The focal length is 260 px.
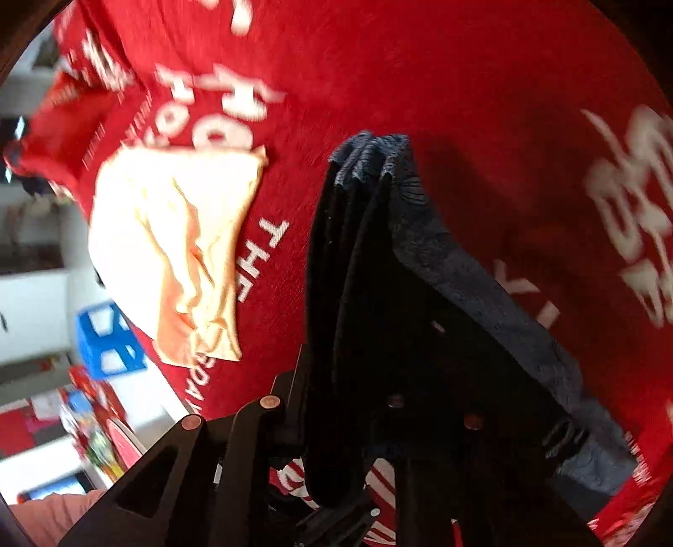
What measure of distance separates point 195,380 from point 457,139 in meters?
0.42

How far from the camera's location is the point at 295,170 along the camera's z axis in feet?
0.82

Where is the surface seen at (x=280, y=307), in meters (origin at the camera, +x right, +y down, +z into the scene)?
(-0.052, 0.022, 0.261)

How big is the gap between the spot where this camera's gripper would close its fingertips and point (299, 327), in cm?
13.1

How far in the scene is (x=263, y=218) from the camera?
26.2 centimetres

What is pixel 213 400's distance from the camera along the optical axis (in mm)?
296

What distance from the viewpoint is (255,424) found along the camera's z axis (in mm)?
70

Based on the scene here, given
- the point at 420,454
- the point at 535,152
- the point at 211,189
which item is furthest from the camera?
the point at 211,189

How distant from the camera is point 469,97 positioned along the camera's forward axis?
19.1 cm

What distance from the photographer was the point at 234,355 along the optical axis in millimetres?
271

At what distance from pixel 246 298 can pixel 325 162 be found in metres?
0.17

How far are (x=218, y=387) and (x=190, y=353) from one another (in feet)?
0.18

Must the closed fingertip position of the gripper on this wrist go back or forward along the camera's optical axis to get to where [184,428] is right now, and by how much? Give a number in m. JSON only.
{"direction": "back", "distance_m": 0.064}

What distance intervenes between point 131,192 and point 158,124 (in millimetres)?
144

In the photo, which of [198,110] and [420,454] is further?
[198,110]

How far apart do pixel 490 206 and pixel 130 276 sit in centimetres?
51.0

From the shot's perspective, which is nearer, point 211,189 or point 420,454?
point 420,454

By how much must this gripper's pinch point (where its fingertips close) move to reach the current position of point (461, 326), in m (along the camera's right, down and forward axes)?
(0.110, -0.002, 0.072)

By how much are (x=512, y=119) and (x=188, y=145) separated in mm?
426

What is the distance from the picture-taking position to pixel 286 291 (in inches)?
10.19

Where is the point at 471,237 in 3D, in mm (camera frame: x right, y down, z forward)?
(129, -44, 211)

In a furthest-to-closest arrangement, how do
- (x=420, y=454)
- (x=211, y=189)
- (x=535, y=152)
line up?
(x=211, y=189)
(x=535, y=152)
(x=420, y=454)

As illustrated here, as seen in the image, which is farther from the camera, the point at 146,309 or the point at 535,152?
the point at 146,309

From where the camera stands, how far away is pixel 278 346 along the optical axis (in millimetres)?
264

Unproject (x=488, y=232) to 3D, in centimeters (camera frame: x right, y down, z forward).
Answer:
(14.5, -5.0, 20.6)

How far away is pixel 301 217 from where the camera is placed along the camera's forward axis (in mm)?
247

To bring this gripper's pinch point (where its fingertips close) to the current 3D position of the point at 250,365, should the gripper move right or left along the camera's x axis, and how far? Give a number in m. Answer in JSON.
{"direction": "left", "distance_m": 0.092}
